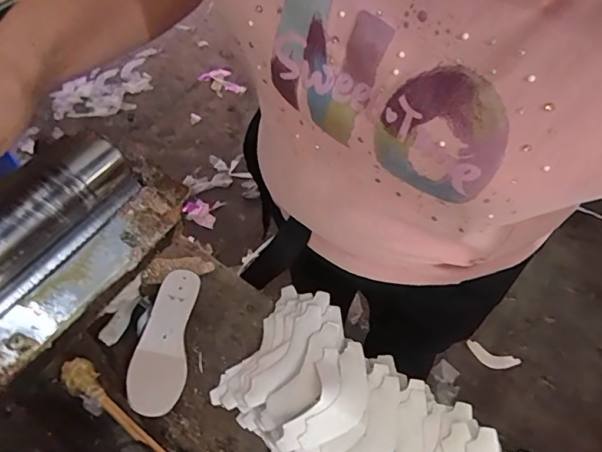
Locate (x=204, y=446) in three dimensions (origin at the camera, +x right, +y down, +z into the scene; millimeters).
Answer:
(-92, 214, 464)

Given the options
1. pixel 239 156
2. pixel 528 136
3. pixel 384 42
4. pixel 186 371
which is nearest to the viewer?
pixel 528 136

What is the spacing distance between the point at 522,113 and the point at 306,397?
352 millimetres

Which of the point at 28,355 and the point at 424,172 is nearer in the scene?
the point at 424,172

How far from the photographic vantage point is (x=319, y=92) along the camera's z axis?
0.26 metres

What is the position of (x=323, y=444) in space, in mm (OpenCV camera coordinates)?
(21, 205, 443)

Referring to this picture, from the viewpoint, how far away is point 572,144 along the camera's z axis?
0.19 m

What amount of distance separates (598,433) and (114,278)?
3.917ft

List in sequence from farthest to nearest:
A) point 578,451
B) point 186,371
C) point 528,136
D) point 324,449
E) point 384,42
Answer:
point 578,451 → point 186,371 → point 324,449 → point 384,42 → point 528,136

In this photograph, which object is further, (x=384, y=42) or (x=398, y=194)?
(x=398, y=194)

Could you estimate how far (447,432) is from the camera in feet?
1.44

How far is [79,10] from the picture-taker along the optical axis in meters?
0.31

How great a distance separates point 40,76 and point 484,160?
10.18 inches

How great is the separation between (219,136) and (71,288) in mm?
1390

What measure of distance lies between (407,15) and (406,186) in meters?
0.10

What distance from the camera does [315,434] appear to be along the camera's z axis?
17.61 inches

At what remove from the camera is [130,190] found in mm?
362

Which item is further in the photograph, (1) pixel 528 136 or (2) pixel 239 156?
(2) pixel 239 156

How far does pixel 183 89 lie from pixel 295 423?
5.163 feet

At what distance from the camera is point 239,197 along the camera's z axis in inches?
58.88

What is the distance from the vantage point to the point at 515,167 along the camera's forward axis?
0.692 feet

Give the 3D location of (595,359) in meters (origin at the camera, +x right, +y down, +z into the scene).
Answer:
(0.767, 0.347, 1.186)

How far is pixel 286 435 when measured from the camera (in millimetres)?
441
